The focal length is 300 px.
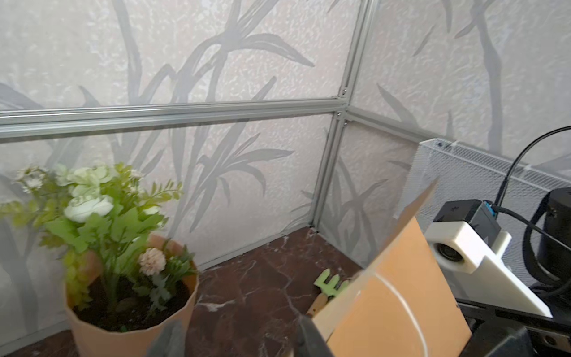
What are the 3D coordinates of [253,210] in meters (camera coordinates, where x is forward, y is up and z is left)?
(0.863, -0.085, 0.097)

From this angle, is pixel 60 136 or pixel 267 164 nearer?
pixel 60 136

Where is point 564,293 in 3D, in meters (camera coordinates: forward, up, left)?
(0.290, -0.087, -0.222)

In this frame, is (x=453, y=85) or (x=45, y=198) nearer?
(x=45, y=198)

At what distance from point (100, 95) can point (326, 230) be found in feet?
2.692

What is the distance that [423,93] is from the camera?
0.798 meters

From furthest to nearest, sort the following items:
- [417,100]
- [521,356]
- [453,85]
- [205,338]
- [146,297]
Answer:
[417,100] → [453,85] → [205,338] → [146,297] → [521,356]

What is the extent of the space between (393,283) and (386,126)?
0.702 metres

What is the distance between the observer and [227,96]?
0.646 m

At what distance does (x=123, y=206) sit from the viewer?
0.412m

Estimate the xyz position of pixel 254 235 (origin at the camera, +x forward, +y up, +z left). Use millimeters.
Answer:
(904, -157, 100)

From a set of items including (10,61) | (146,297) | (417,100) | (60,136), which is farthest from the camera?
(417,100)

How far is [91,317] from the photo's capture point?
42.8cm

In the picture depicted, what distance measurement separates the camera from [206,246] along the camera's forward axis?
78.2 cm

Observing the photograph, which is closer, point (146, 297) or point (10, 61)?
point (10, 61)

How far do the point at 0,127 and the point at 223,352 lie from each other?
0.516 metres

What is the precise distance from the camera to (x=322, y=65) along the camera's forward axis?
0.822 metres

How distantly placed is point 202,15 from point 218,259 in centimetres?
55.3

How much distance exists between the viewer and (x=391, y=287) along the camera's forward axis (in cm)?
20.6

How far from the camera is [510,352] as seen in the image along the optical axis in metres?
0.238

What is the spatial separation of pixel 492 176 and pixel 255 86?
0.535m

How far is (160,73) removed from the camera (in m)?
0.515

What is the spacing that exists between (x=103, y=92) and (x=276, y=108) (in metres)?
0.395
